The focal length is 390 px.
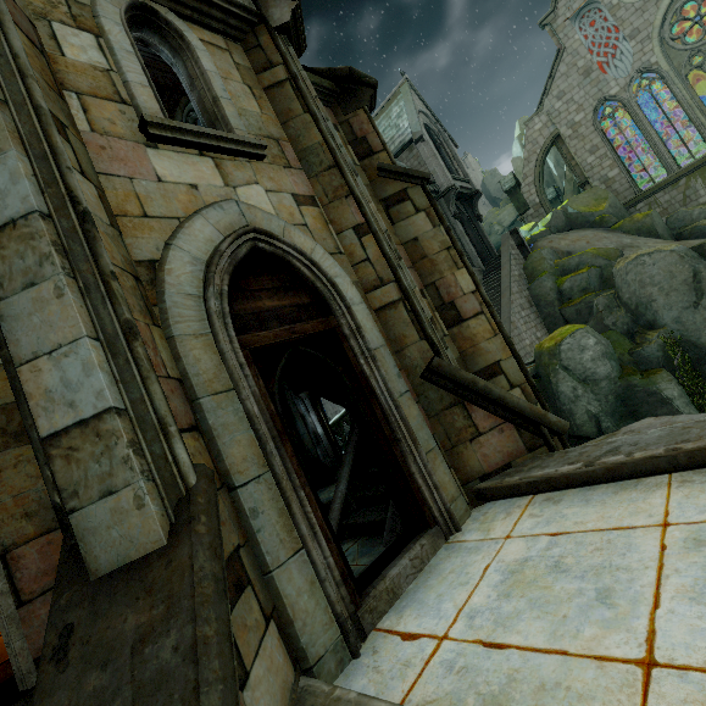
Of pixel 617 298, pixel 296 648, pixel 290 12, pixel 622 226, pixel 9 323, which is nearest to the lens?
pixel 9 323

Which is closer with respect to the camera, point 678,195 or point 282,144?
point 282,144

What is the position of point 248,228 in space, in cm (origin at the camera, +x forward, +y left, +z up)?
(411, 112, 132)

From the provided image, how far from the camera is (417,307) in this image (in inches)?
202

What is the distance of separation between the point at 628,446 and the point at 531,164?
32.3 meters

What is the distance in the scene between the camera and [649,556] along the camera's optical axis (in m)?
2.71

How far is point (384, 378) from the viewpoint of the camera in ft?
15.0

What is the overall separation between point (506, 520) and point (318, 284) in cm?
330

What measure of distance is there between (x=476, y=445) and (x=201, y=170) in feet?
14.9

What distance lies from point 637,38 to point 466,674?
3583 cm

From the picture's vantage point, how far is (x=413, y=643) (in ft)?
9.67

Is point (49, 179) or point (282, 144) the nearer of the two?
point (49, 179)

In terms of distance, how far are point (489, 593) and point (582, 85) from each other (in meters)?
34.8

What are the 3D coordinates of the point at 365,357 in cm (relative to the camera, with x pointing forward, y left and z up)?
(462, -14, -5)

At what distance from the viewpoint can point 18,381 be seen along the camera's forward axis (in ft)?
8.07

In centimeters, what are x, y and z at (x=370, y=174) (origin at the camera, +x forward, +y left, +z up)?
(745, -32, 342)

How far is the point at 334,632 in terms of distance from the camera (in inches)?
120

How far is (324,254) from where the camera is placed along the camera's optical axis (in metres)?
4.89

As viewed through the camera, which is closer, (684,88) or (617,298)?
(617,298)

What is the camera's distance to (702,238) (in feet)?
71.0

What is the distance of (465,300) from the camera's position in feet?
23.4

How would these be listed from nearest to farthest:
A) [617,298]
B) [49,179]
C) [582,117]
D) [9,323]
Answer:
[9,323] < [49,179] < [617,298] < [582,117]

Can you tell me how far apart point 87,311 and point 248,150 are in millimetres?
3114
